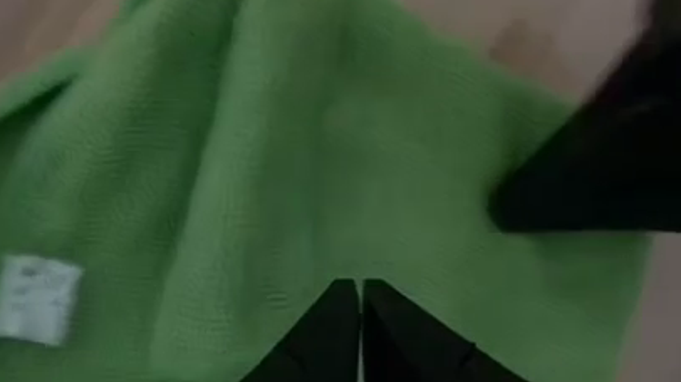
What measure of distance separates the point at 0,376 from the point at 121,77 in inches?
3.51

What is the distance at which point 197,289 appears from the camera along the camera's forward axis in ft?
0.489

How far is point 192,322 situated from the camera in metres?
0.149

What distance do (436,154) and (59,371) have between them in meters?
0.130

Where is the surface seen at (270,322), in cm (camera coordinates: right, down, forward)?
(-2.1, 3.9, 15.7)

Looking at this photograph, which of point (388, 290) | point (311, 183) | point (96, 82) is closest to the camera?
point (388, 290)

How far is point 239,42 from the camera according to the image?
6.09 inches

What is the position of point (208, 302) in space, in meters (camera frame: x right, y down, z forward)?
(-0.037, 0.031, 0.149)

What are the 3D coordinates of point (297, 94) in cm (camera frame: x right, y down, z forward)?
(-1.3, -2.8, 16.0)

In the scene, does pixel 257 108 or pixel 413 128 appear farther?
pixel 413 128

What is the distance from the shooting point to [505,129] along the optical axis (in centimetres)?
18.0

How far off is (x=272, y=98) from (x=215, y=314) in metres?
0.063

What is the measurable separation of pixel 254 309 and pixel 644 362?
149 mm

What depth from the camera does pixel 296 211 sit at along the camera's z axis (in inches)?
6.41

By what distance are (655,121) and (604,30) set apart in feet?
0.247

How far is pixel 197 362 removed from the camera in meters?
0.149

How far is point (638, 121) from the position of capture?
138 millimetres

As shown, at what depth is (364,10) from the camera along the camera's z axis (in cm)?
16.9

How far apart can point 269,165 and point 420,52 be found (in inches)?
2.36

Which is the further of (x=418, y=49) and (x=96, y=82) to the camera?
(x=418, y=49)

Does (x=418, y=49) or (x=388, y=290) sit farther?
(x=418, y=49)

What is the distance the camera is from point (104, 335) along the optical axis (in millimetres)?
150

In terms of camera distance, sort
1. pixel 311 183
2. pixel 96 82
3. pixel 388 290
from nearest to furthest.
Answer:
pixel 388 290 → pixel 96 82 → pixel 311 183
